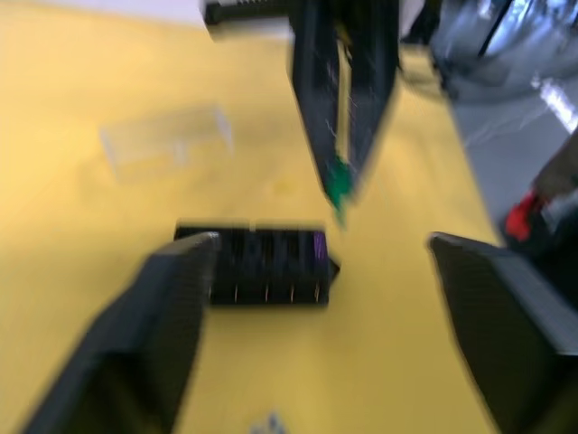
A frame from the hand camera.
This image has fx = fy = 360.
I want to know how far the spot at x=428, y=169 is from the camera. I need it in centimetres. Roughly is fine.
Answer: 30 centimetres.
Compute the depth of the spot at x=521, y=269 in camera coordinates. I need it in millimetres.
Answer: 69 millimetres.
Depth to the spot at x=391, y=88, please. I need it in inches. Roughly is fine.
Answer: 4 inches.
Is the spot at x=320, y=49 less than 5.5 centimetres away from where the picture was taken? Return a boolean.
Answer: False
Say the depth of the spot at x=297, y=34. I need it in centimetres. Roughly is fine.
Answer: 12 centimetres.
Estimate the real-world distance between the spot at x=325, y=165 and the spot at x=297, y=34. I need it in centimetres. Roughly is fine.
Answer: 6 centimetres.
